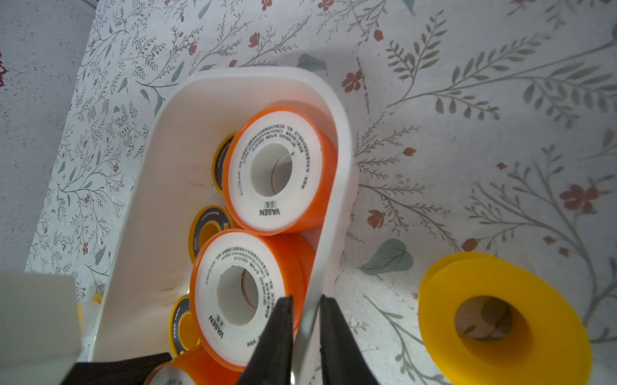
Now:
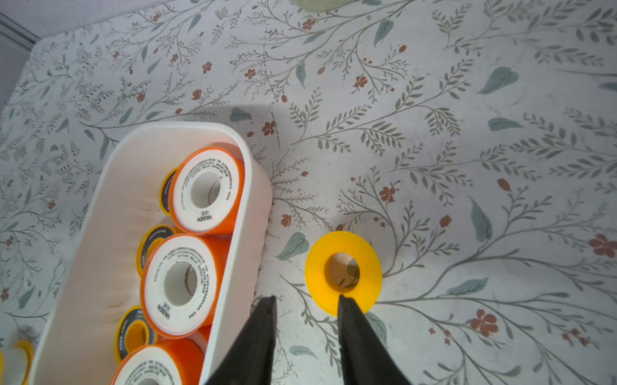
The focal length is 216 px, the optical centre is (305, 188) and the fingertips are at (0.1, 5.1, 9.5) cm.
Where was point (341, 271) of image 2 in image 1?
[472, 314]
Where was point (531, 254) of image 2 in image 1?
out of view
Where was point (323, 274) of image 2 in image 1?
[454, 324]
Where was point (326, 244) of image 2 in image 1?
[463, 276]
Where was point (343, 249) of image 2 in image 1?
[501, 293]
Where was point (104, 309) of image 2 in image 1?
[158, 292]
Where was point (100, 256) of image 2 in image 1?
[150, 235]
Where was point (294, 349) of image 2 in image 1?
out of view
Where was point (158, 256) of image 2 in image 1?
[211, 253]
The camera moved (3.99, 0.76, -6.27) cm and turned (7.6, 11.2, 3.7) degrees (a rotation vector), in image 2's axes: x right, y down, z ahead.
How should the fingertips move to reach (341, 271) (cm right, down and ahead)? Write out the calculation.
Same point in image 1: (472, 314)
Lens distortion: small
With the camera's turn undone = (472, 314) rotated by (-7.6, -11.2, -3.7) degrees = (431, 327)
Shift in x = 431 - 341 = 90 px
Pixels from centre = 431 - 305 = 126 px
Depth = (focal length · move right - pixels from centre · move ahead) / shift = (216 · 3.99 - 126 · (-6.27)) / 90 = (861.84 - (-790.02)) / 90 = 1651.86 / 90 = 18.4 cm
Right of the camera ≈ 3.1 cm
Down from the camera ≈ 6.6 cm
From the fingertips = (right, down, depth) - fingertips = (3.1, 6.6, 18.4) - (0.1, 5.1, 9.5) = (3.0, 1.5, 8.9) cm
Would closing now pinch that exact spot? no
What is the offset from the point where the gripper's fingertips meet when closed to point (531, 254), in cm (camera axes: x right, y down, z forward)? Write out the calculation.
Same point in image 1: out of view, so can't triangulate
Depth ≈ 15.5 cm
Right of the camera ≈ 16.3 cm
Down from the camera ≈ 4.5 cm
From the fingertips = (right, down, depth) - fingertips = (16.3, 4.5, 15.5) - (0.1, 5.1, 9.5) = (16.2, -0.6, 6.0) cm
Would closing now pinch that exact spot? no
